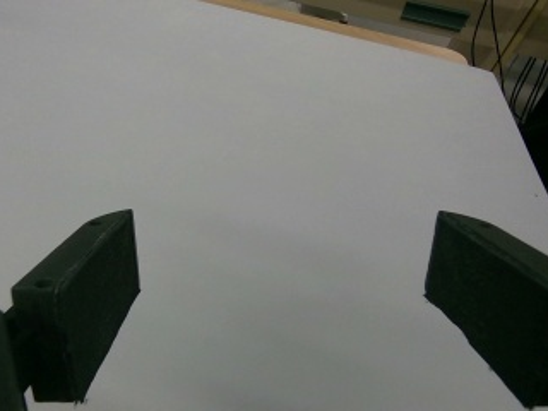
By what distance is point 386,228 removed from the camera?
225 millimetres

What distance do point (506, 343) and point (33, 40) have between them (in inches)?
15.15

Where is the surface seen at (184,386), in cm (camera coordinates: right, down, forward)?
(-3.6, 7.1, 14.4)

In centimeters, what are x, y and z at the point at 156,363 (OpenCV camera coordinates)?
(-4.8, 6.4, 14.8)

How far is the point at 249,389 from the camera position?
14.8 centimetres

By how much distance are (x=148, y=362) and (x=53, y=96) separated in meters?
0.210

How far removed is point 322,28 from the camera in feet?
1.654

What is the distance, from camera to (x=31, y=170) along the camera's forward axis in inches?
8.12

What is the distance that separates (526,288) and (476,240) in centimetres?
1.5

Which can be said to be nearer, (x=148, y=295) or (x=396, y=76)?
(x=148, y=295)

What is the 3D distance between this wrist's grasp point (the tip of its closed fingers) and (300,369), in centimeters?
7.8

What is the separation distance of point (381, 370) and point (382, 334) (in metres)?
0.017

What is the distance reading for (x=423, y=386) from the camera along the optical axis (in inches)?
6.43

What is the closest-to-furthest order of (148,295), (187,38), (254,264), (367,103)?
(148,295), (254,264), (367,103), (187,38)

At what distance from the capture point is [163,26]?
14.45 inches

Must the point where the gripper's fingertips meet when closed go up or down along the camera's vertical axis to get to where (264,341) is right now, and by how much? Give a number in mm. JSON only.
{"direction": "down", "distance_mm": 53}

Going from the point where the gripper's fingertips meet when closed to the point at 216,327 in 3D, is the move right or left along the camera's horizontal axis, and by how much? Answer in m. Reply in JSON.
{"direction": "left", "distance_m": 0.027}

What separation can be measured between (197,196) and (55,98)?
0.459 ft

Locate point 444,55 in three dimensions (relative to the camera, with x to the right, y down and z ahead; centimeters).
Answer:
(22.0, -19.5, 49.6)

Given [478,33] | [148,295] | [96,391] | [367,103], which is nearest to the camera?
[96,391]

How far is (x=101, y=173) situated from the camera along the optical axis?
0.704ft

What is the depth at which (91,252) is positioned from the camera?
7.1 cm

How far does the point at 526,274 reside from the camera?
2.90 inches

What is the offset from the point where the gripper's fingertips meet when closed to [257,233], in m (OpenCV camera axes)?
(-0.010, 0.009, 0.092)

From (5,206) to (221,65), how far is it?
0.693 feet

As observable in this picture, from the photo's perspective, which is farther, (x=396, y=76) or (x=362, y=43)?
(x=362, y=43)
